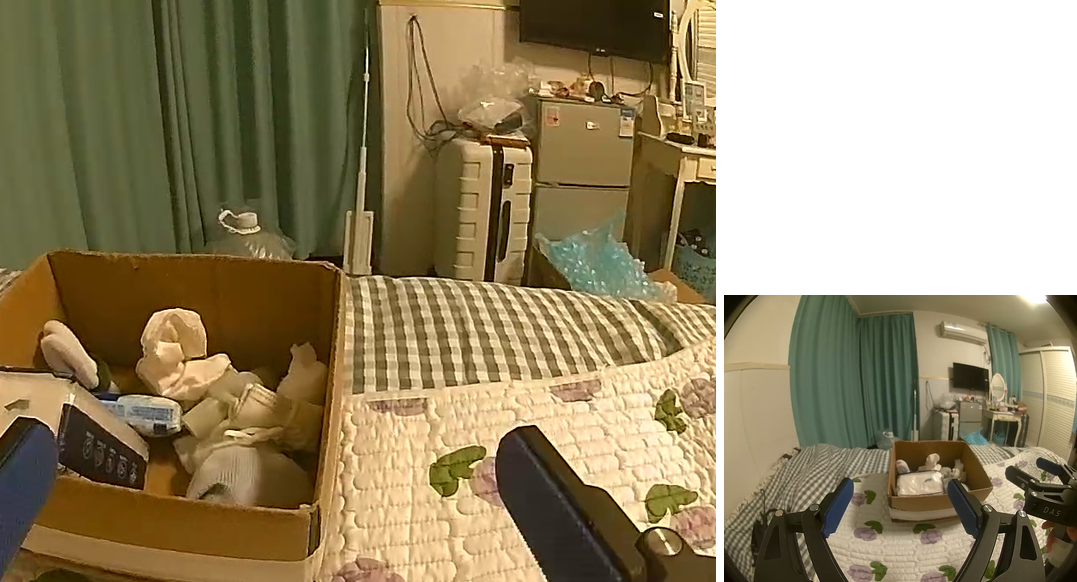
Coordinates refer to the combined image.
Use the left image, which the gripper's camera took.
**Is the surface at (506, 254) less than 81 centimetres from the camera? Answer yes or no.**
No.

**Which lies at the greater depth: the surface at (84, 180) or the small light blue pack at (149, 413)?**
The surface at (84, 180).

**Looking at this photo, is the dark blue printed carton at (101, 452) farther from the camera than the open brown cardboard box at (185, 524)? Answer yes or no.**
Yes.

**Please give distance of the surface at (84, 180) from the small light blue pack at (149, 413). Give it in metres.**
About 1.39 metres.

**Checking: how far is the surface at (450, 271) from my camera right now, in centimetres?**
About 196 centimetres.

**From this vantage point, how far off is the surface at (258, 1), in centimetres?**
About 190 centimetres.

